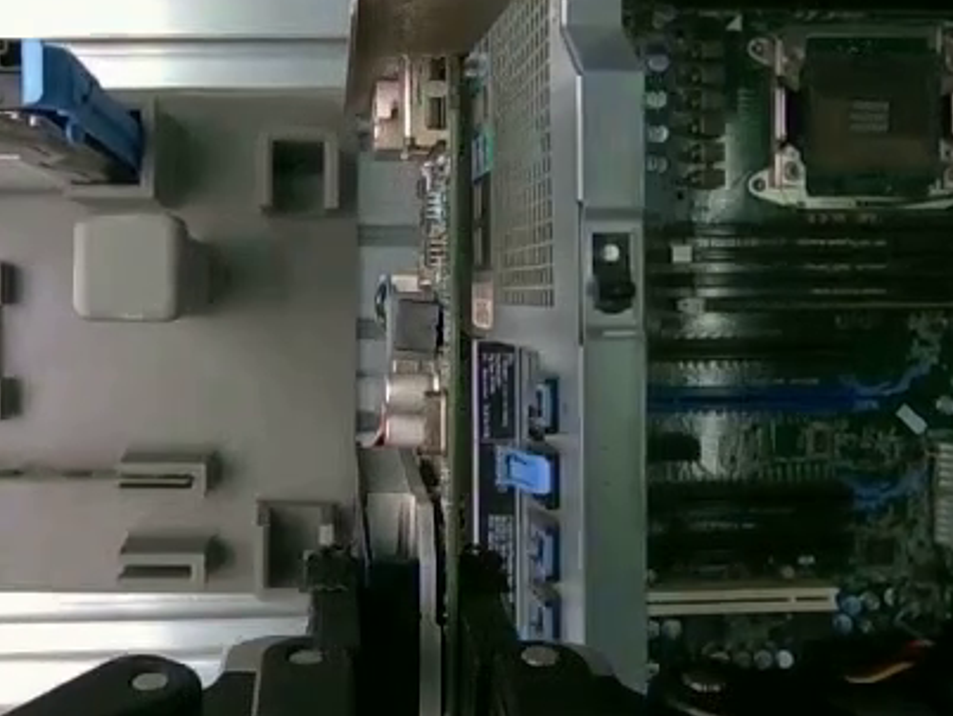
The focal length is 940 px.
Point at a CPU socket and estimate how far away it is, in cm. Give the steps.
Pixel: (868, 100)
Opposite edges: (861, 29), (861, 207)
Size in the image = 207 − 29 = 178 px
Physical size ≈ 7.4 cm
Depth = focal length × physical size ÷ size in the image = 940 × 7.4 ÷ 178 = 39.1 cm
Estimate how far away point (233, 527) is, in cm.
39.1
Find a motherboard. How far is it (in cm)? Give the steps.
Pixel: (880, 273)
Opposite edges: (874, 10), (887, 635)
Size in the image = √((887 − 874)² + (635 − 10)²) = 625 px
Physical size ≈ 26.2 cm
Depth = focal length × physical size ÷ size in the image = 940 × 26.2 ÷ 625 = 39.4 cm
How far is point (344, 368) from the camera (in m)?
0.394
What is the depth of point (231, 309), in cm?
39.2
